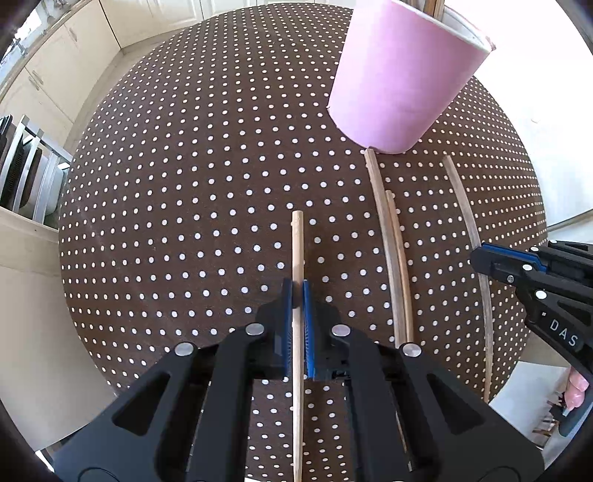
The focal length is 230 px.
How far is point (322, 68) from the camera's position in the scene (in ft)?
0.58

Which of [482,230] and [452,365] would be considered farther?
[482,230]

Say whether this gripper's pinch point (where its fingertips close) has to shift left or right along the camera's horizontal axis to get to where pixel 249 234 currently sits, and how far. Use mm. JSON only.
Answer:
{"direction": "left", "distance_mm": 29}

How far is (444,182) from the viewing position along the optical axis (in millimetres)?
160

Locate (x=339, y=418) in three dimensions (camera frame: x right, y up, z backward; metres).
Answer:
(0.026, -0.122, -0.110)

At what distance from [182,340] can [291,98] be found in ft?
0.62

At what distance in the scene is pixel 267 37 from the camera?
186 millimetres

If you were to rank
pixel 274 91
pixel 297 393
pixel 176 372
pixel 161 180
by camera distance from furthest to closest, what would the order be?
pixel 274 91 > pixel 161 180 > pixel 297 393 > pixel 176 372

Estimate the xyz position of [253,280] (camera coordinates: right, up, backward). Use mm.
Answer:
(-26, -29, -127)

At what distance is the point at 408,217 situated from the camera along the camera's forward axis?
148mm

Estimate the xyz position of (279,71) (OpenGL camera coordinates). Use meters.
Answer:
(-0.018, 0.142, -0.170)

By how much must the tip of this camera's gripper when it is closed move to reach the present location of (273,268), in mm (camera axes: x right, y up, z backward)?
(-14, 13, 0)

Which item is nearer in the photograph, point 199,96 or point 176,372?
point 176,372

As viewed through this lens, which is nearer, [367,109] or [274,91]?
[367,109]

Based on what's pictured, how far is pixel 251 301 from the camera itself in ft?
0.41

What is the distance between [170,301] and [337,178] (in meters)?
0.13

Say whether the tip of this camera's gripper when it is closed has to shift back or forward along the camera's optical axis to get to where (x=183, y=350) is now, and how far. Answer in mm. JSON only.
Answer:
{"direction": "back", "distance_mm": 67}

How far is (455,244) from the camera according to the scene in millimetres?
147

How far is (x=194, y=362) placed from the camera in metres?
0.06

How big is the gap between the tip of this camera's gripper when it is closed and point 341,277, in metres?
0.03

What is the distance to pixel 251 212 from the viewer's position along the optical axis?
0.14m

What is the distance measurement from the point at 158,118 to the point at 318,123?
132mm

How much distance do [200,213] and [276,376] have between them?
0.11 meters

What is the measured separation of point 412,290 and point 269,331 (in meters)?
0.10

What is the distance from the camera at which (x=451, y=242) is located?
0.483 feet

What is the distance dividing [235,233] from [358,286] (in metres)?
0.08

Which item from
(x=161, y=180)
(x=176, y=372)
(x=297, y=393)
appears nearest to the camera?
(x=176, y=372)
